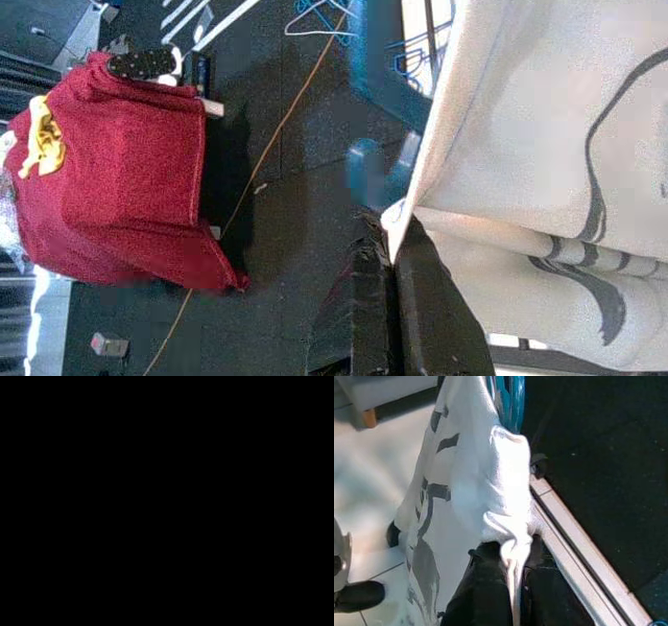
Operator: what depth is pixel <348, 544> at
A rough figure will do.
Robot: Roughly 55 cm.
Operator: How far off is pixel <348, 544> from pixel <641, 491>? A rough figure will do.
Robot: Roughly 90 cm.
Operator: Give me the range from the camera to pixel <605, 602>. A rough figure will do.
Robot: Roughly 92 cm.
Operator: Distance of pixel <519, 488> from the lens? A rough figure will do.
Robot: Roughly 9 cm.
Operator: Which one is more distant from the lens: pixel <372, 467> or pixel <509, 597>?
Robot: Pixel <372, 467>.
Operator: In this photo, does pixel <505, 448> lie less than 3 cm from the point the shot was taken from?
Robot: Nope.
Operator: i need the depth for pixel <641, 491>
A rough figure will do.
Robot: Roughly 110 cm.
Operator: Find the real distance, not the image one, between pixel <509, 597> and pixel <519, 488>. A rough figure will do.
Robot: Roughly 3 cm.
